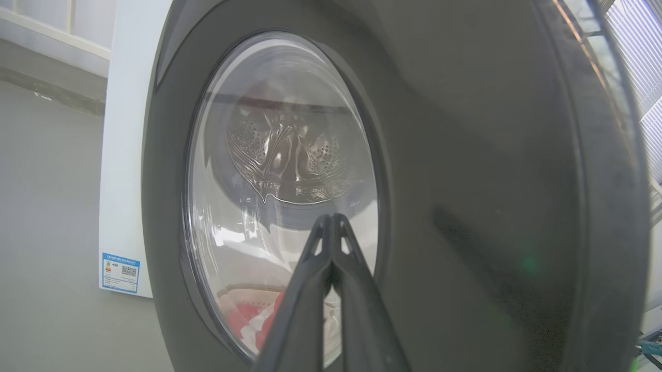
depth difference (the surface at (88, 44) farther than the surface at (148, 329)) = 0.42 meters
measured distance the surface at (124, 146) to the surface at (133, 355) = 0.41 meters
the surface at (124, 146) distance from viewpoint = 0.40 meters
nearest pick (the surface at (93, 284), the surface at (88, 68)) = the surface at (93, 284)
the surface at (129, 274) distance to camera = 0.54 meters
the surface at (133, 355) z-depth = 0.48 meters
